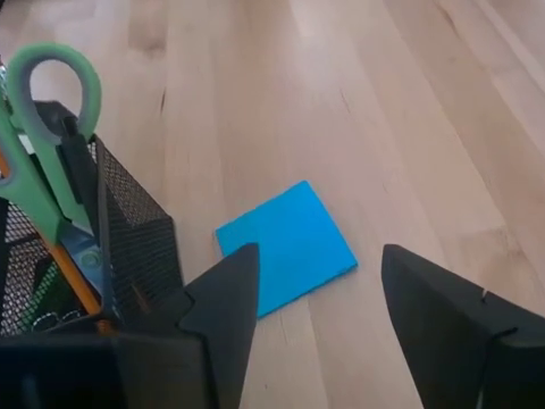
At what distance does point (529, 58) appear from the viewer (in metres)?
0.30

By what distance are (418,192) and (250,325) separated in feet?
0.68

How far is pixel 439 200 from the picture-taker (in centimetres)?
25.2

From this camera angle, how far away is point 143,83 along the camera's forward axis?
0.38 metres

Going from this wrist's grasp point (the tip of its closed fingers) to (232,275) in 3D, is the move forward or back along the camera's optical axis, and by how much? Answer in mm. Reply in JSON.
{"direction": "back", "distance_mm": 28}

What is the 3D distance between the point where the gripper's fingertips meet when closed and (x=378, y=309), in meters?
0.13

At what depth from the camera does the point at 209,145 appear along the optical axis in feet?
1.05

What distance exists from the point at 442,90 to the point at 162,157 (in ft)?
0.81

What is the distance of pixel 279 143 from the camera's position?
307 mm

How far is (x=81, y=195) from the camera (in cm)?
18.4

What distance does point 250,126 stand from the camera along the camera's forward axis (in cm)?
32.3

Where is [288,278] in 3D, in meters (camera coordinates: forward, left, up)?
(0.238, -0.011, -0.048)

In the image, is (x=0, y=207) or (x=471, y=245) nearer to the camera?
(x=0, y=207)

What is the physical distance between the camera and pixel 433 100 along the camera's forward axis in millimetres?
300

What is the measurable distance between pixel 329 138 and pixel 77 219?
7.58 inches

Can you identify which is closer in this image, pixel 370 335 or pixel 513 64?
pixel 370 335

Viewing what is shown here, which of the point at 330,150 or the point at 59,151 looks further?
the point at 330,150

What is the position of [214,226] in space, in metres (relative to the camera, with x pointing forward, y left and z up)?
(0.277, 0.043, -0.017)

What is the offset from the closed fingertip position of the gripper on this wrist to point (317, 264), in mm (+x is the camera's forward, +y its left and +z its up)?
(130, -13, -20)

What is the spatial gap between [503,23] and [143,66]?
1.192 ft

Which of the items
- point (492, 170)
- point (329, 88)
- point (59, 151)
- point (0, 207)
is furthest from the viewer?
point (329, 88)

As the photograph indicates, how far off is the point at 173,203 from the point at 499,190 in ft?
0.80

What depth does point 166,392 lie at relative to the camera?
0.04 m

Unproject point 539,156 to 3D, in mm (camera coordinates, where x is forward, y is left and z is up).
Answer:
(254, -195, 35)

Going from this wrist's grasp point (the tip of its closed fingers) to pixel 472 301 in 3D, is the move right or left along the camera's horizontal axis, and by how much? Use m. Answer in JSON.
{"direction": "right", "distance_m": 0.022}

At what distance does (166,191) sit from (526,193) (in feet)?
0.88

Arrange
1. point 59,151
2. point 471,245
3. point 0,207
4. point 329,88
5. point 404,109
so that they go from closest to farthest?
point 59,151 < point 0,207 < point 471,245 < point 404,109 < point 329,88
